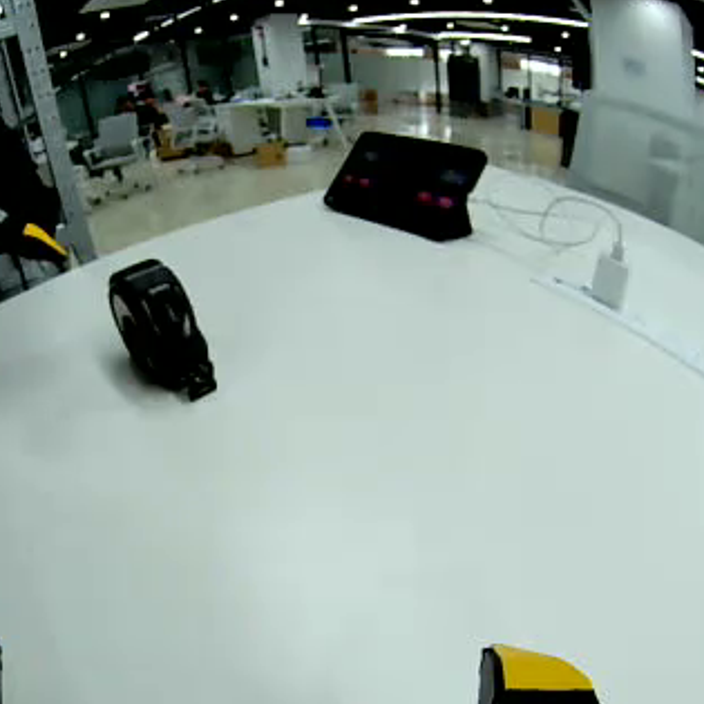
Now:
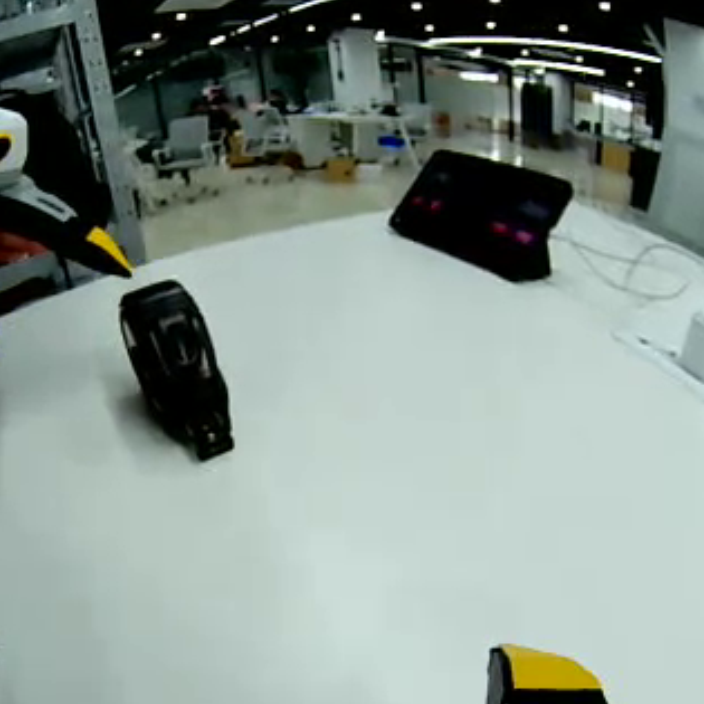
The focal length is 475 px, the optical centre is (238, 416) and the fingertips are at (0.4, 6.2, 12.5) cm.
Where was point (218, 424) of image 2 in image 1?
[203, 371]
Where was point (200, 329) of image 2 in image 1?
[181, 295]
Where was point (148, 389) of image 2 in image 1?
[138, 352]
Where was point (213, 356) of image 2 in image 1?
[193, 318]
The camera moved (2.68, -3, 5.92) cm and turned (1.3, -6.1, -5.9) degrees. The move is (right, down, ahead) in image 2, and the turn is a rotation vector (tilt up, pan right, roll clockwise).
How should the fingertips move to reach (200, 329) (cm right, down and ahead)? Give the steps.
Same point in image 1: (181, 295)
Lens distortion: small
Corrected for the turn = (181, 295) rotated by (-1.3, 6.1, 5.9) degrees = (244, 304)
Parallax in x = 244 - 200 = 44 px
Pixels from centre = 244 - 238 = 6 px
Depth = (focal length * move right - pixels from centre * move ahead) / parallax = (475 * 2.68 - 6 * 5.92) / 44 = (1273 - 35.52) / 44 = 1237.48 / 44 = 28.1 cm
Right of the camera = (x - centre x) * depth / focal length = (200 - 238) * 28.1 / 475 = -2.2 cm
Down from the camera = (y - centre y) * depth / focal length = (329 - 416) * 28.1 / 475 = -5.1 cm
Offset = (right, down, depth) - fingertips = (-2.2, -5.1, 28.1) - (0.4, 6.2, 12.5) = (-2.6, -11.3, 15.6) cm
Between the fingers? no
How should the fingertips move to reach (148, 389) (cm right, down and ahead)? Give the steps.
Same point in image 1: (138, 352)
Lens distortion: small
Corrected for the turn = (138, 352) rotated by (-1.3, 6.1, 5.9) degrees = (196, 357)
Parallax in x = 196 - 148 = 48 px
Pixels from centre = 196 - 238 = -42 px
Depth = (focal length * move right - pixels from centre * move ahead) / parallax = (475 * 2.68 - (-42) * 5.92) / 48 = (1273 - (-248.64)) / 48 = 1521.64 / 48 = 31.7 cm
Right of the camera = (x - centre x) * depth / focal length = (148 - 238) * 31.7 / 475 = -6.0 cm
Down from the camera = (y - centre y) * depth / focal length = (389 - 416) * 31.7 / 475 = -1.8 cm
Offset = (right, down, depth) - fingertips = (-6.0, -1.8, 31.7) - (0.4, 6.2, 12.5) = (-6.4, -8.0, 19.2) cm
Between the fingers? no
